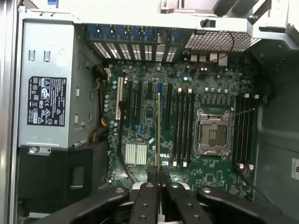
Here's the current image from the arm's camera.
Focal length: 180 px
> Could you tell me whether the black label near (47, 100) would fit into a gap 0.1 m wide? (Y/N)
Y.
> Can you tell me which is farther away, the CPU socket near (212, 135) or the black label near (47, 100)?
The CPU socket.
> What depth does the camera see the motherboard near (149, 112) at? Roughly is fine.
About 0.38 m.
